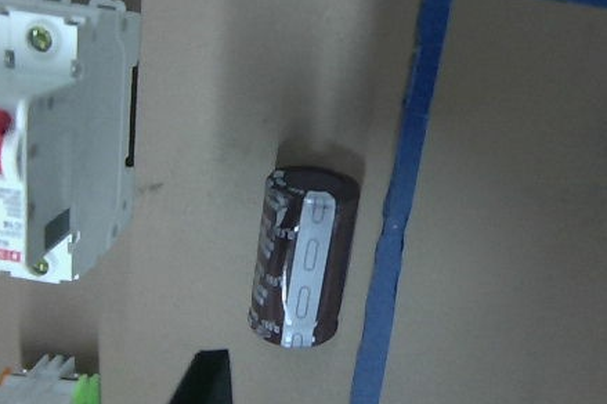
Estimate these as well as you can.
Operator: If a cloth is pulled across the picture starting from the right edge, which gets covered first: the white circuit breaker seen at (29, 144) or the capacitor seen at (300, 255)?
Robot: The capacitor.
Operator: Seen from the reverse side of a transparent slide of this photo, which side of the white circuit breaker seen at (29, 144) is the capacitor seen at (300, 255) on: right or left?
Robot: Left.
Operator: If you rotated this photo by 180 degrees, would the white circuit breaker seen at (29, 144) be the higher of the two, compared with the capacitor seen at (300, 255)?
Robot: No.
